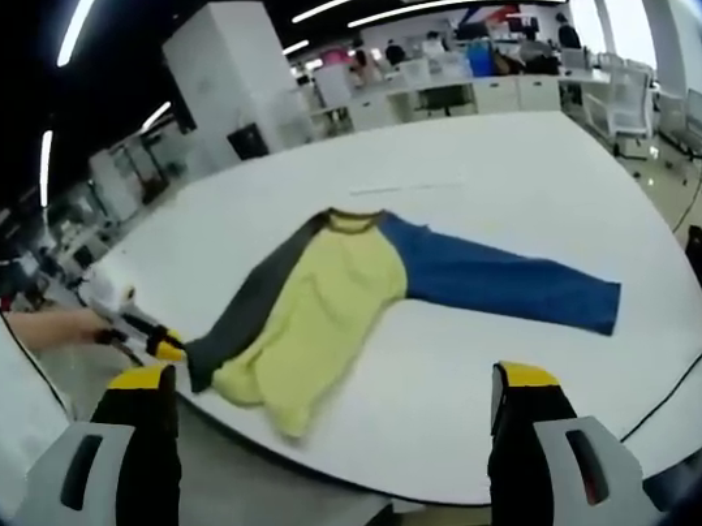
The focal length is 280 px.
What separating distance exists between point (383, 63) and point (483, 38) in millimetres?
2602

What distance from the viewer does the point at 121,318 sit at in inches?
12.44

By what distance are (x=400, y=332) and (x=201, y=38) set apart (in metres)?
3.579

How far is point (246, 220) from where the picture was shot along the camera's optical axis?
2.549 ft

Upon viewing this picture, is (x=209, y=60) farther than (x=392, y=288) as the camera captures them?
Yes

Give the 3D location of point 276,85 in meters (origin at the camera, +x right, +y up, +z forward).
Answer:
(-0.868, 2.138, 2.749)

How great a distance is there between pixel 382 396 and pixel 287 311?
0.211 metres

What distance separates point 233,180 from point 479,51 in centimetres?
224.4

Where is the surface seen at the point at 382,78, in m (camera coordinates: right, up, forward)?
(0.593, 3.160, 3.996)

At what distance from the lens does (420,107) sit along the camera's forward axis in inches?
116.29

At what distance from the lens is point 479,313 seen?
315 mm

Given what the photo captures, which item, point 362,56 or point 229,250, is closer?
point 229,250

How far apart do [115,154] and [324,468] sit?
7.129 meters

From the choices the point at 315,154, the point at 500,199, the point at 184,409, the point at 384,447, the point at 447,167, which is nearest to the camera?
the point at 384,447

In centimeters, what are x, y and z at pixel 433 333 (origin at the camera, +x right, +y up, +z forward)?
(10.0, -8.7, 31.9)

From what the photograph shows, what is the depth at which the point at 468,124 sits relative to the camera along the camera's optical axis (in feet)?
2.825

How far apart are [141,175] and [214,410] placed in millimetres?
6949

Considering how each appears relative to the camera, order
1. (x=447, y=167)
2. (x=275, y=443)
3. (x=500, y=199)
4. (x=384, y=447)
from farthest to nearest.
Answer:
(x=447, y=167), (x=500, y=199), (x=275, y=443), (x=384, y=447)

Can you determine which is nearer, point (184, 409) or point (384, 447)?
point (384, 447)

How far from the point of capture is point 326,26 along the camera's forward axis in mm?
4875

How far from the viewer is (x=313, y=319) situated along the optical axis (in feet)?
1.292

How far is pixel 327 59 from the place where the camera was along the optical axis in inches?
183.50

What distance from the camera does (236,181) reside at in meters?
1.227
